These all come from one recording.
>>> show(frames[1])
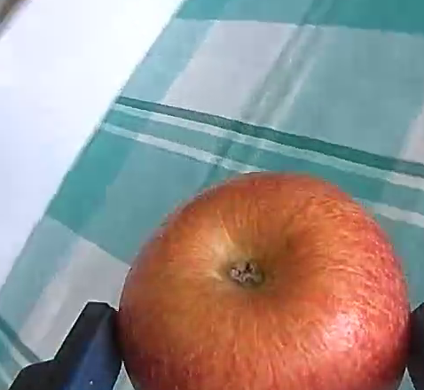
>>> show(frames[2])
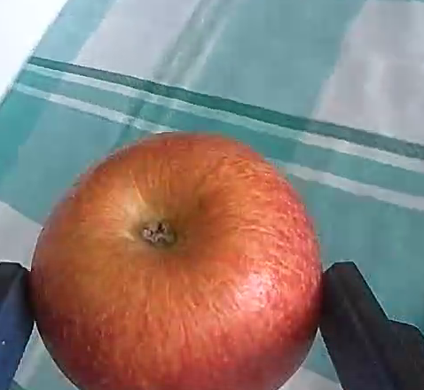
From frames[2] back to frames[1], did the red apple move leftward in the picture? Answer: no
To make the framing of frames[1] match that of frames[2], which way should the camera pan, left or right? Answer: right
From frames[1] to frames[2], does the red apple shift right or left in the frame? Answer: left
